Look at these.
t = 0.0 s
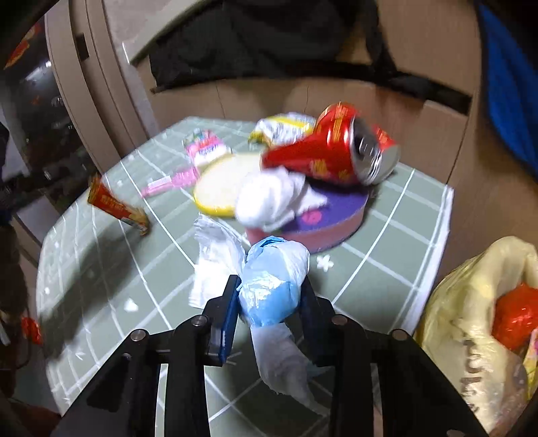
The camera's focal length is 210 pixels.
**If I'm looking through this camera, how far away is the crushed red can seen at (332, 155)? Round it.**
about 13 centimeters

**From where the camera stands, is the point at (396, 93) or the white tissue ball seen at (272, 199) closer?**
the white tissue ball seen at (272, 199)

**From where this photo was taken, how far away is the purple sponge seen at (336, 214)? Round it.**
about 15 centimeters

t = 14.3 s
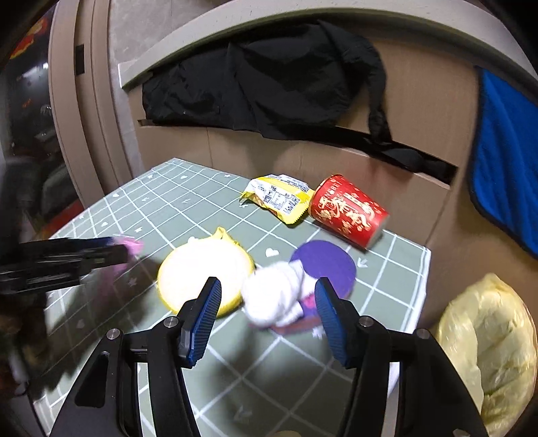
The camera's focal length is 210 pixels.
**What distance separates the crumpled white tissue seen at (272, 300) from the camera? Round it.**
about 14 centimeters

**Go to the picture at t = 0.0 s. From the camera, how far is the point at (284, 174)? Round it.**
about 15 centimeters

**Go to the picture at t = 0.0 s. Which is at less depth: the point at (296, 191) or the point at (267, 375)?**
the point at (267, 375)

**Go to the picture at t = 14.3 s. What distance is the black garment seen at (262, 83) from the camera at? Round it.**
about 25 centimeters

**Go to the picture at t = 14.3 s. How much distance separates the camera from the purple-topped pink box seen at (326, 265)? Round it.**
about 19 centimeters

